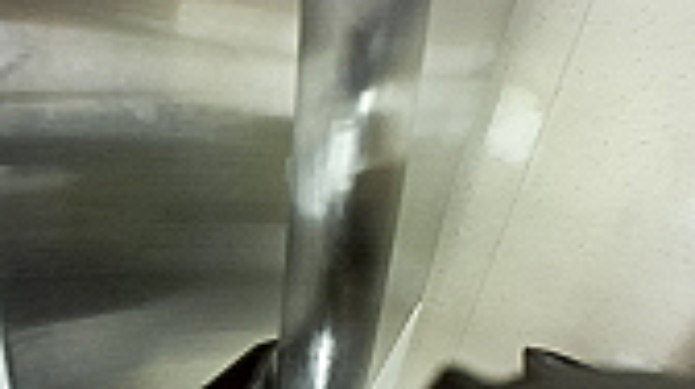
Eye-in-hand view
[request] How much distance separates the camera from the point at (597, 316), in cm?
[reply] 75.4 centimeters
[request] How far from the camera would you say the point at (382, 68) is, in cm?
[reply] 9.6 centimeters
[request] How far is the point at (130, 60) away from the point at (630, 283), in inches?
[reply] 34.8 inches
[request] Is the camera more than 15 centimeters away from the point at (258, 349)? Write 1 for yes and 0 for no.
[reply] 0
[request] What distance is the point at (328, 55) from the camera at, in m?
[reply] 0.091 meters
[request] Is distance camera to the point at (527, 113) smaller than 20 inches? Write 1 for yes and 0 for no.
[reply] 0
